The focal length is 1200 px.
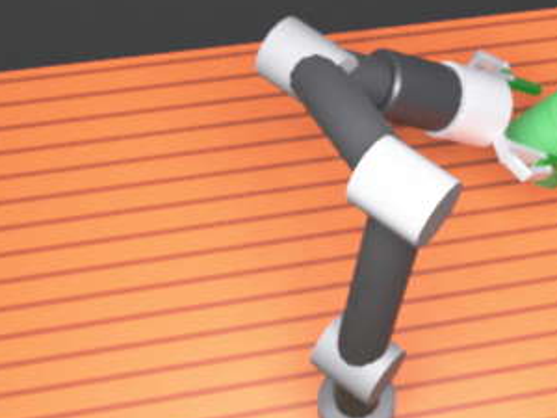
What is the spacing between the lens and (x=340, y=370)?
0.99 m

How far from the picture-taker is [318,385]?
1.14m

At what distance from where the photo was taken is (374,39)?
4.336 feet

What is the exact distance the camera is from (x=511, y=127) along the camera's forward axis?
1152 mm

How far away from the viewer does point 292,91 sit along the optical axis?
0.96 meters

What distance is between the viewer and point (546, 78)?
1.29m

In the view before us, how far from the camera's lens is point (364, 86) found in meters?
0.98
